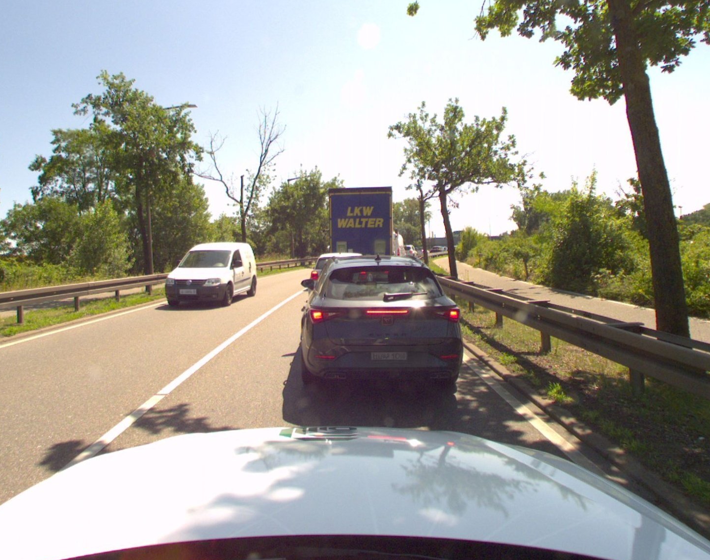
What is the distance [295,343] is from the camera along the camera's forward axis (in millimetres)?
7916

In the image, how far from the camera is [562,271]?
47.5 ft

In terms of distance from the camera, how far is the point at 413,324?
15.4ft

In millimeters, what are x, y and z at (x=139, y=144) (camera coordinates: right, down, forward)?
(-8081, -4989, 16747)

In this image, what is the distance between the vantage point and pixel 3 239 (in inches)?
1223

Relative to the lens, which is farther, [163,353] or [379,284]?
[163,353]

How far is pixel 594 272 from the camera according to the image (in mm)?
12528

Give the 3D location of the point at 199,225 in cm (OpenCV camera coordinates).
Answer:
(-995, -344, 2926)

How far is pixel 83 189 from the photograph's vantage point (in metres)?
39.7

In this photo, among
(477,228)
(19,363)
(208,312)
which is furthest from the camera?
(477,228)

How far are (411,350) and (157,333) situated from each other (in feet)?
19.3

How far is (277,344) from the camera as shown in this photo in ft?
25.4

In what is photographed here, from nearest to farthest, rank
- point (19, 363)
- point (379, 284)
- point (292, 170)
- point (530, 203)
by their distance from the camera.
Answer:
point (379, 284) < point (19, 363) < point (530, 203) < point (292, 170)

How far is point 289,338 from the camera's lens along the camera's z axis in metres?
8.24

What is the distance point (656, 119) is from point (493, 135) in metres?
9.33

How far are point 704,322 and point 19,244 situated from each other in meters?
35.6

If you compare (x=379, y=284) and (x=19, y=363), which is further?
(x=19, y=363)

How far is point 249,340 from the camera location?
8032 millimetres

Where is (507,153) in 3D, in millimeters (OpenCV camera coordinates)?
(5368, -4519, 17391)

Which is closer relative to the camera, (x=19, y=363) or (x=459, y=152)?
(x=19, y=363)

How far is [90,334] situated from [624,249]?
1320cm

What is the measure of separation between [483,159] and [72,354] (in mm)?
12013

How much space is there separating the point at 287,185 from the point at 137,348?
32.1 m
